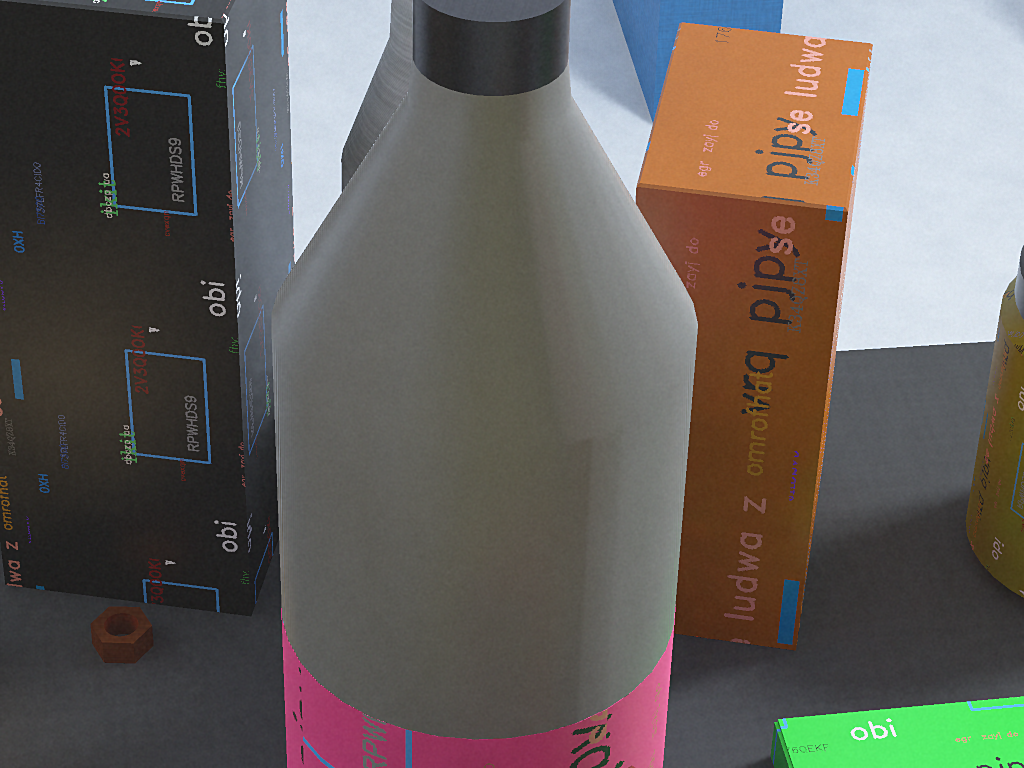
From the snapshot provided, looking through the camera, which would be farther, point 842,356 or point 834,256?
point 842,356

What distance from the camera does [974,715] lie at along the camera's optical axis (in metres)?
0.781

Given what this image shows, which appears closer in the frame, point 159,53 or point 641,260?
point 641,260

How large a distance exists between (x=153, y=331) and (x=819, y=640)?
22.4cm

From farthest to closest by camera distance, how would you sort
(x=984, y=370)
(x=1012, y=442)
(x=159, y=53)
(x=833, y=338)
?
1. (x=984, y=370)
2. (x=1012, y=442)
3. (x=833, y=338)
4. (x=159, y=53)

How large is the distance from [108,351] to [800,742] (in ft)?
0.743

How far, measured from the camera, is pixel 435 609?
21.67 inches

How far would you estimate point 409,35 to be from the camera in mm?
744

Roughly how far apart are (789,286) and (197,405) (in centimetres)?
17.4

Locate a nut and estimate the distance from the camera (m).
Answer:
[118,625], 0.819 m

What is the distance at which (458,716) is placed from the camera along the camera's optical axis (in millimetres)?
568

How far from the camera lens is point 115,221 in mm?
746

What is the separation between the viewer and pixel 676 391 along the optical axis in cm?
54.5

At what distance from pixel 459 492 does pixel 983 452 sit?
1.120 ft

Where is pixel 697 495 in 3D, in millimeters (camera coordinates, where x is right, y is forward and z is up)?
(54, 792, -33)

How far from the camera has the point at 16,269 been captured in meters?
0.762

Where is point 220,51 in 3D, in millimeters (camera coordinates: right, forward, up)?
(-76, 708, 87)

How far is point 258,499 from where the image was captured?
818 millimetres
